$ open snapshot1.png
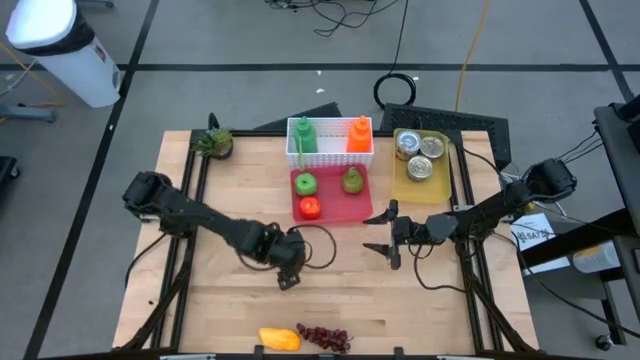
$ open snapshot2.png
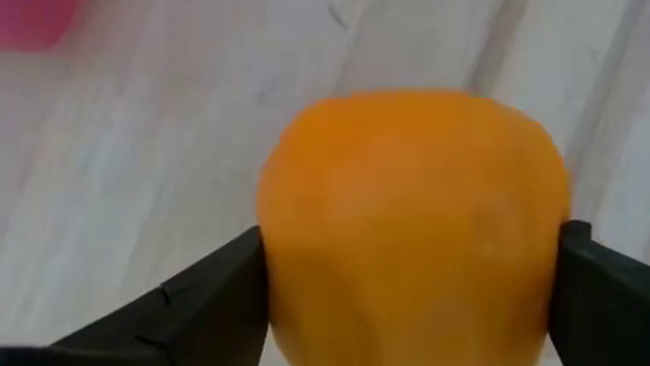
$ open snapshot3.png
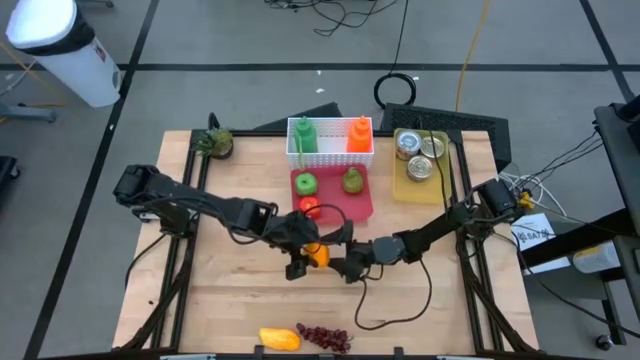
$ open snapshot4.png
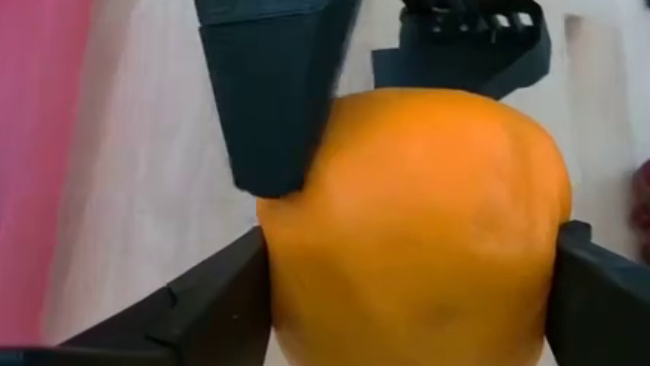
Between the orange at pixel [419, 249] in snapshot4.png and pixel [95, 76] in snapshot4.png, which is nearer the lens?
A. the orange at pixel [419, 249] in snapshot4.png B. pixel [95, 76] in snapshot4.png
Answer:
A
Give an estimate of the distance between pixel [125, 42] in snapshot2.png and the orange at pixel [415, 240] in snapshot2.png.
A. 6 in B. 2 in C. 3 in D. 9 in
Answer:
A
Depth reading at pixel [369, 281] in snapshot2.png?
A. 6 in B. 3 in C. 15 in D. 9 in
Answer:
B
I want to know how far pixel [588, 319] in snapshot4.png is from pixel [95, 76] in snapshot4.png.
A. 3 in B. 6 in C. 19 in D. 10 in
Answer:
D
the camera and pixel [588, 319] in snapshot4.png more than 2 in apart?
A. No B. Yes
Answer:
B
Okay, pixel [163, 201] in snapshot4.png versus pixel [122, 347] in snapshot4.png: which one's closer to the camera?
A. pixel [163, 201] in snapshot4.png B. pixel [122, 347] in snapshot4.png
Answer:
B
